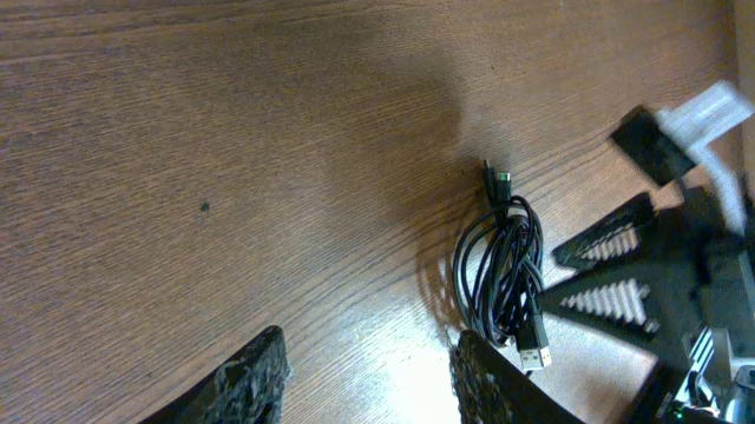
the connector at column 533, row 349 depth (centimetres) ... 26
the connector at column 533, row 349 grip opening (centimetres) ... 2
